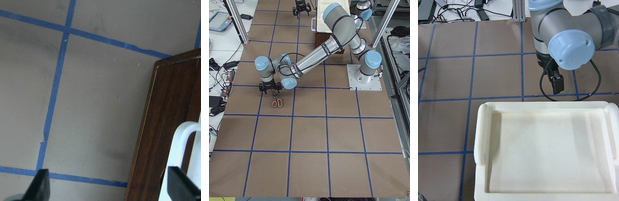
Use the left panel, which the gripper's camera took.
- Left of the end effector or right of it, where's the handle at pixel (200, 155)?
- Right
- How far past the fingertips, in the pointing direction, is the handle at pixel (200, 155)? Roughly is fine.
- 29mm
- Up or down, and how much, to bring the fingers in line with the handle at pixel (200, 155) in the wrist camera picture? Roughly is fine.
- 3mm up
